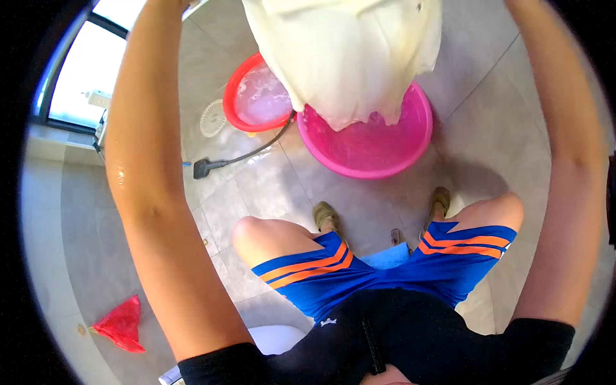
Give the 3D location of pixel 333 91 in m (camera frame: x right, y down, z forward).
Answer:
(0.028, -0.256, 0.415)

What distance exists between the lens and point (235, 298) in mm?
911

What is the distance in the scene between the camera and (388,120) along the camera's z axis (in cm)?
66.3

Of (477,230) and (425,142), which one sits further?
(425,142)

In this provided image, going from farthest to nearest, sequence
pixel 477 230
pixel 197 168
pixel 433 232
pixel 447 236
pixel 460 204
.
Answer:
pixel 197 168, pixel 460 204, pixel 433 232, pixel 447 236, pixel 477 230

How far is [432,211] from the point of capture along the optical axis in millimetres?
697

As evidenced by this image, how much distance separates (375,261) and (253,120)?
2.504ft

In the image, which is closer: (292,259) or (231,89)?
(292,259)

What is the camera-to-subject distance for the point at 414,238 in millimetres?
748

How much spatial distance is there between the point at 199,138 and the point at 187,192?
13.84 inches

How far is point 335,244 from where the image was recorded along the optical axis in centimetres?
52.9

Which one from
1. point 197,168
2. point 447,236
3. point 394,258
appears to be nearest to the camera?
point 447,236

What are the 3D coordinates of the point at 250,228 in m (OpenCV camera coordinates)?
(-0.160, 0.065, 0.415)

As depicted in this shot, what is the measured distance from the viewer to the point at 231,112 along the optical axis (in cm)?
78.9

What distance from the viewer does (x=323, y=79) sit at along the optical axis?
0.353m

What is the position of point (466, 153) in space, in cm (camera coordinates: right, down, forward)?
(49.6, -16.0, 52.6)

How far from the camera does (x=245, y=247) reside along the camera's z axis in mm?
421

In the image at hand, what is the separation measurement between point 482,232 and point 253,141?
3.393ft

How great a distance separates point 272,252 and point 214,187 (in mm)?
734

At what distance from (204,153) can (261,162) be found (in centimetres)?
42.6

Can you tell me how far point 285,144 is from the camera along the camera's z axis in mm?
880

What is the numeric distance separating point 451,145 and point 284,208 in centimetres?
75.8

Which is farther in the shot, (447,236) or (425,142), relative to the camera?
(425,142)
